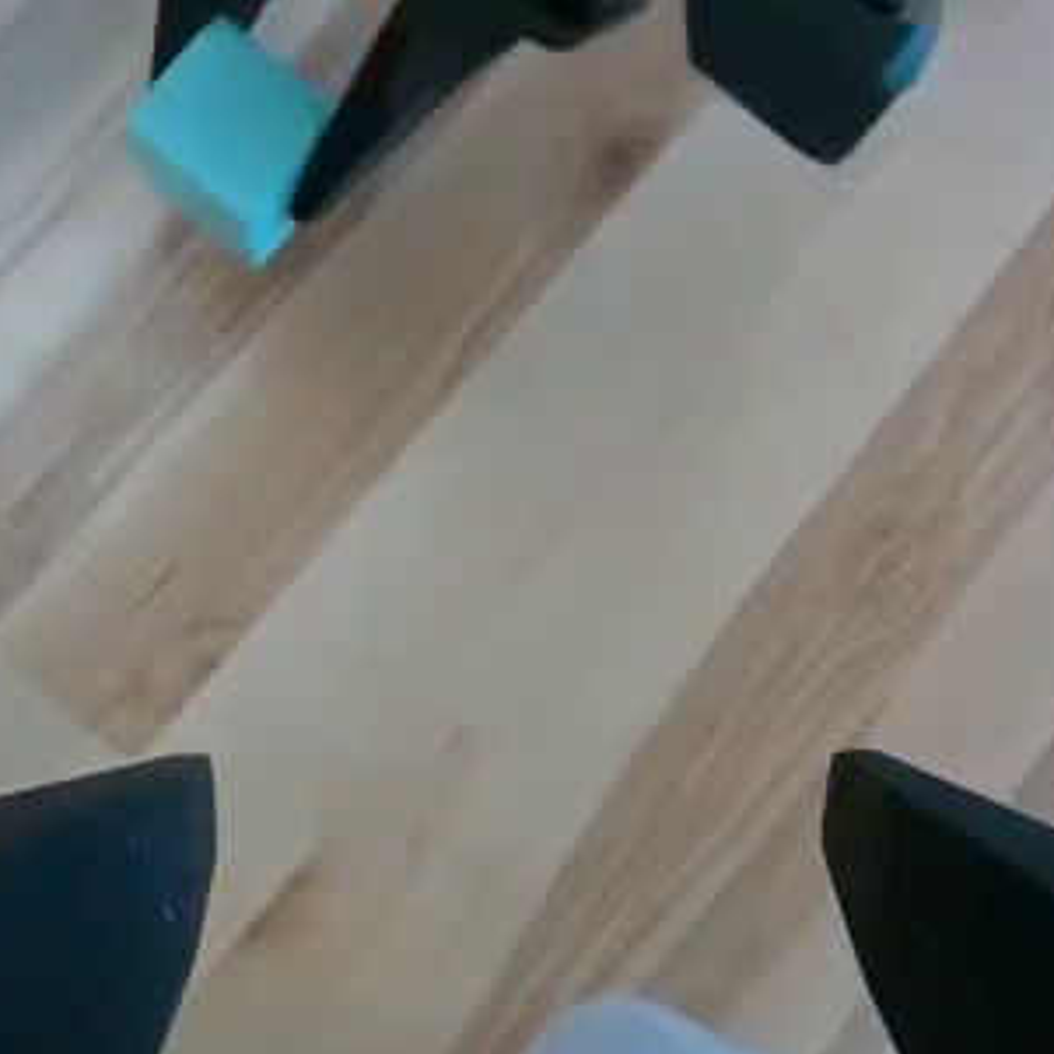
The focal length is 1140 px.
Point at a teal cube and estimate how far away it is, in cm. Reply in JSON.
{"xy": [222, 127], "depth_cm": 22.0}
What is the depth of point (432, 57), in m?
0.20
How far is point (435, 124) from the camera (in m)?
0.27
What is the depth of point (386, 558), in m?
0.27
